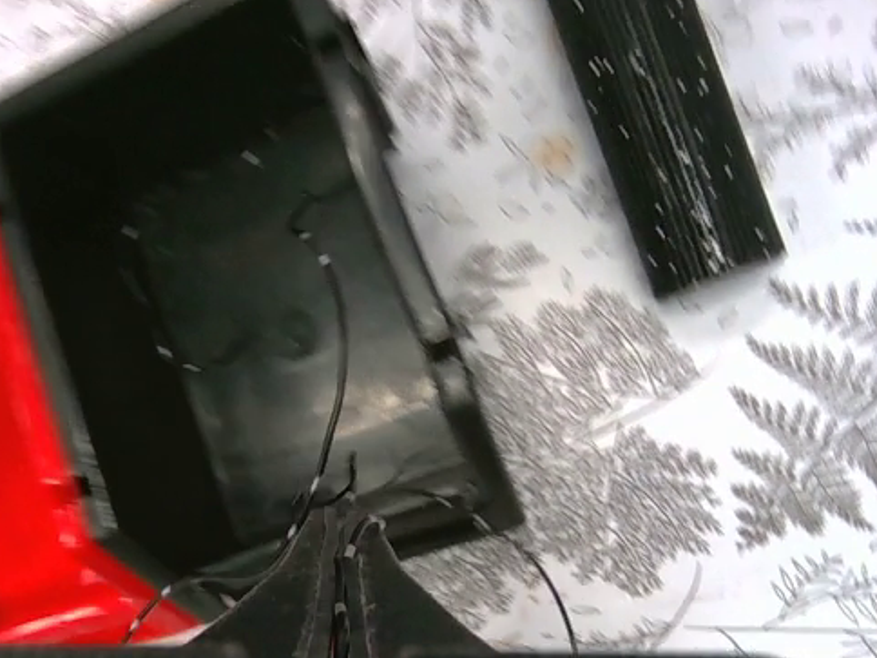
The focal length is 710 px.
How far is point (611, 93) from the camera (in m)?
0.220
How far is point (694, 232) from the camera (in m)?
0.209
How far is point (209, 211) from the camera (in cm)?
28.1
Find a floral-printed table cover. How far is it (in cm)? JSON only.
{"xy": [718, 445], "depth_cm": 24.0}
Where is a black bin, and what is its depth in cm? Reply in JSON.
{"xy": [151, 173], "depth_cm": 27.0}
